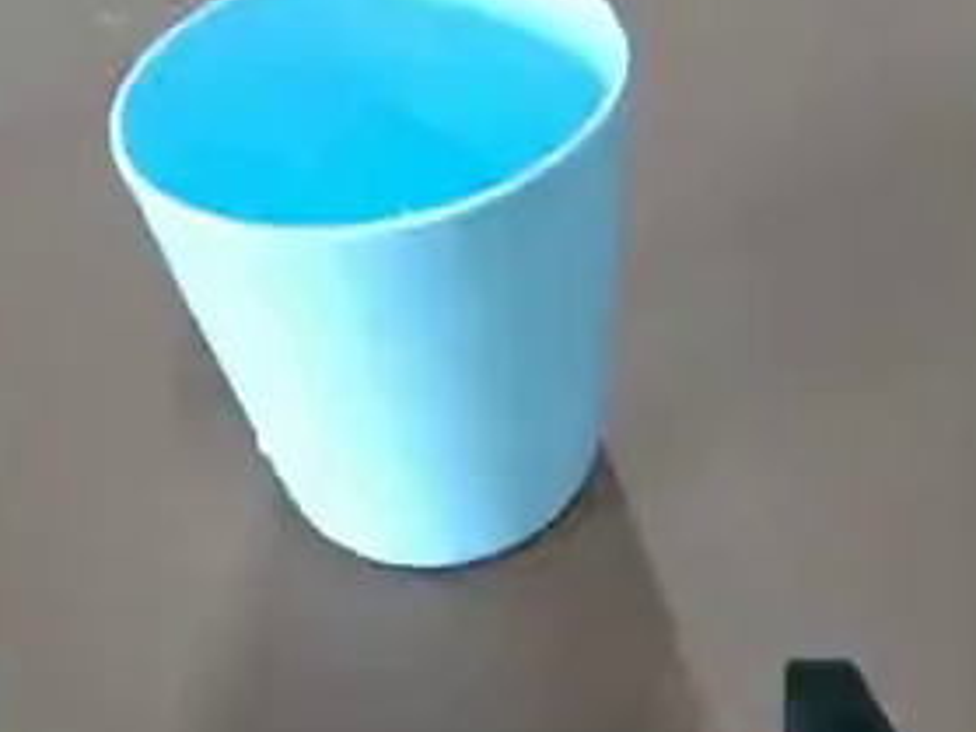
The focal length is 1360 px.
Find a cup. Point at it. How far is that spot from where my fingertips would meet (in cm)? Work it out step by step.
Where the fingertips would meet: pixel (399, 677), depth ≈ 15.6 cm
Cup: pixel (383, 250), depth ≈ 17.6 cm
Forward = object depth − fingertip depth = 17.6 − 15.6 = 2.0 cm
Right of the fingertips ≈ -0.3 cm
Down from the fingertips ≈ -4.8 cm
Distance = √(forward² + right² + down²) = √(2.0² + (-0.3)² + (-4.8)²) = 5.2 cm
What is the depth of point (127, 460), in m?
0.259
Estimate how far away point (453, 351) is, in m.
0.192
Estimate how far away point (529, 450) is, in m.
0.215
